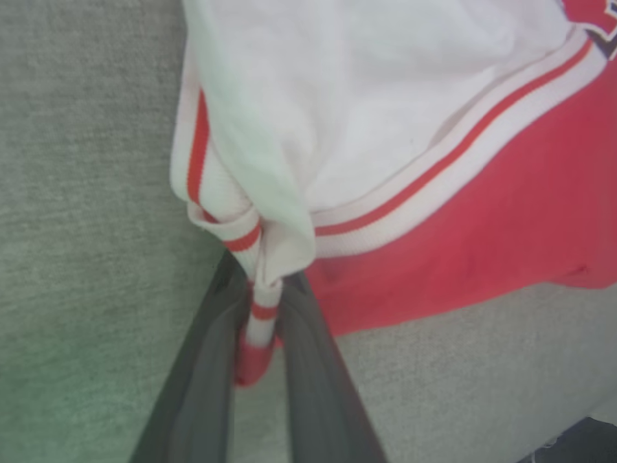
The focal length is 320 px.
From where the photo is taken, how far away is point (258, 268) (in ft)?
0.26

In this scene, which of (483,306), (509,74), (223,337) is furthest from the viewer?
(483,306)

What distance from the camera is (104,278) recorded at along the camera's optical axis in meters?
0.08

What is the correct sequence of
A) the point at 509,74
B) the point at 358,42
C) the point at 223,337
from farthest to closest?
the point at 509,74
the point at 358,42
the point at 223,337

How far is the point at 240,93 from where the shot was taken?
0.07 metres

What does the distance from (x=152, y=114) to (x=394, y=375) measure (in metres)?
0.13

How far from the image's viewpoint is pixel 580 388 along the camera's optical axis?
0.20 meters

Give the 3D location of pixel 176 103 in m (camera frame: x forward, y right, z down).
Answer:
(0.078, -0.034, -0.033)

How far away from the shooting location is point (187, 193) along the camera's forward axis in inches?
3.08

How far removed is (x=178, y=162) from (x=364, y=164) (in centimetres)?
5.3

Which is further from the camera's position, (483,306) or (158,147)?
(483,306)

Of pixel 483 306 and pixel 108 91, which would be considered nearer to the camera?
pixel 108 91

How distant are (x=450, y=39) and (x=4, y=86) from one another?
119 mm

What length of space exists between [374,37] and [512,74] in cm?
5.7

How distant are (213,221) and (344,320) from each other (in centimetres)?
5.6

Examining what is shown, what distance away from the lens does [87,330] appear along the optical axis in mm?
80

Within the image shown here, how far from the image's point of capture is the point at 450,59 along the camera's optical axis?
99mm

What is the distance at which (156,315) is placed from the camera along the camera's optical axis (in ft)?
0.28

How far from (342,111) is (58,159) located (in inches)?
2.94

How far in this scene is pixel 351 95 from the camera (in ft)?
0.29

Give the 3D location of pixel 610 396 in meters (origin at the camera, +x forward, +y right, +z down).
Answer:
(0.219, 0.197, 0.108)

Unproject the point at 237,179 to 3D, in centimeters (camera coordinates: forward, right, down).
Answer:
(7.9, -1.8, -1.3)

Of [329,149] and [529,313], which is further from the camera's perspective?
[529,313]
